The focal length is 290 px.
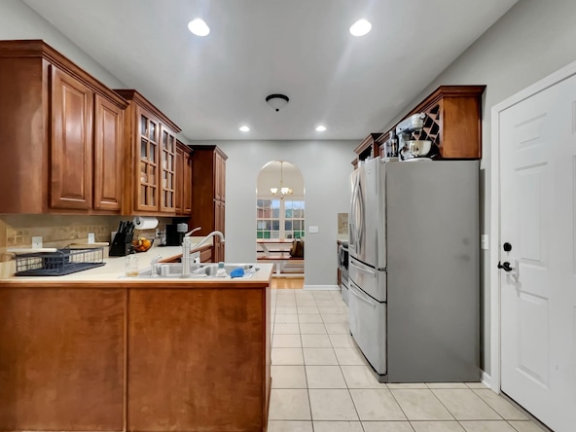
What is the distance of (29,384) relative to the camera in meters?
1.67

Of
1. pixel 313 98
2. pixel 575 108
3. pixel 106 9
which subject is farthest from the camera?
pixel 313 98

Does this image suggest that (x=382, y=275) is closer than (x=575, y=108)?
No

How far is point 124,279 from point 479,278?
256 cm

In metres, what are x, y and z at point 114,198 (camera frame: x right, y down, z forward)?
(-1.49, -0.15, 2.44)

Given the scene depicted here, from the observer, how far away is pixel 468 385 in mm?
2289

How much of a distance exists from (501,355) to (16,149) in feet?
11.3

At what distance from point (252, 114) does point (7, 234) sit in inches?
115

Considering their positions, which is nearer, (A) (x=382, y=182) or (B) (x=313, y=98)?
(A) (x=382, y=182)

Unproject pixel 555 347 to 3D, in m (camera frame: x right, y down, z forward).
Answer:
(1.53, 0.76, 1.73)

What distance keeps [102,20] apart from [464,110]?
279 cm

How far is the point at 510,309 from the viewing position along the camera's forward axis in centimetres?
206

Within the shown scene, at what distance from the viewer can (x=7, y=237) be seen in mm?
1728

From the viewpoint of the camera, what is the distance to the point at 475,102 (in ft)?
7.64

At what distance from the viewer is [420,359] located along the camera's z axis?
2330 millimetres

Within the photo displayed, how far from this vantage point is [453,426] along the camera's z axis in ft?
6.06

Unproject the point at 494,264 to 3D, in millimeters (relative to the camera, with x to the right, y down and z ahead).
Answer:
(1508, 351, 2182)

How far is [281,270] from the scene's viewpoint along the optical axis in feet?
21.4

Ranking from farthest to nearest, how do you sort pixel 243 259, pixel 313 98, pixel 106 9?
1. pixel 243 259
2. pixel 313 98
3. pixel 106 9

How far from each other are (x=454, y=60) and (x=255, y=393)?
122 inches

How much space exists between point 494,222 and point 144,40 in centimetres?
300

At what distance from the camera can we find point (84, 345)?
1690 mm

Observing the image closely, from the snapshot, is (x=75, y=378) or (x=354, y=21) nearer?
(x=75, y=378)
